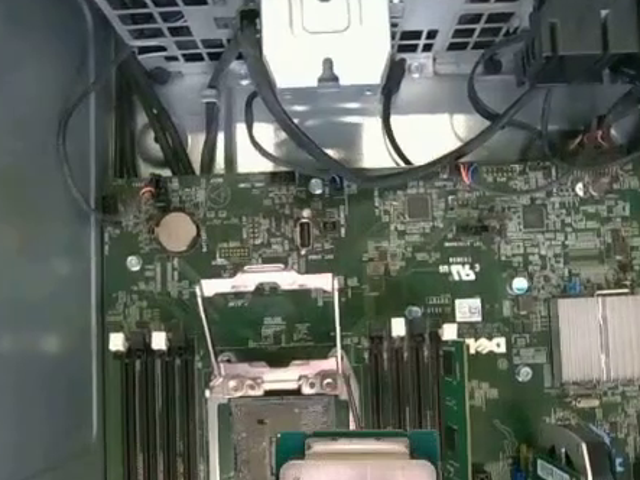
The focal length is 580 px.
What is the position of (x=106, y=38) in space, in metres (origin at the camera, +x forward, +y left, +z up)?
(0.308, 0.112, 0.105)

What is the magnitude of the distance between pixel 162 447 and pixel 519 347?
184 mm

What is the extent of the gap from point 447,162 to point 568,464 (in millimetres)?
149

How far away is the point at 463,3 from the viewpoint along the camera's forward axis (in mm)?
266

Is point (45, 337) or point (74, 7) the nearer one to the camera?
point (45, 337)

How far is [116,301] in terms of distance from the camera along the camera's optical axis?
29.0 cm

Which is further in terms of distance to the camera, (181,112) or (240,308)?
(181,112)

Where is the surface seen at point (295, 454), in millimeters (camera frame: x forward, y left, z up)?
(154, 7, -59)

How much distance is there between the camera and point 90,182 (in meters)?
0.289

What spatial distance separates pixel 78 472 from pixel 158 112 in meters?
0.184

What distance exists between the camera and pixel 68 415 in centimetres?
24.9

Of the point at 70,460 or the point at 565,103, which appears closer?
the point at 70,460

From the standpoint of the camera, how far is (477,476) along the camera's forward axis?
267 millimetres

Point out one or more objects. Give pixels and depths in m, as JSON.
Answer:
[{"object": "cover", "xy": [272, 380], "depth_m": 0.276}]

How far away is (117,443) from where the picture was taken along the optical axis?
27.9 centimetres

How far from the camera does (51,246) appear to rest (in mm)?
246

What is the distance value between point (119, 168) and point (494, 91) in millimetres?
207

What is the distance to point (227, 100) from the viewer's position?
0.319 meters
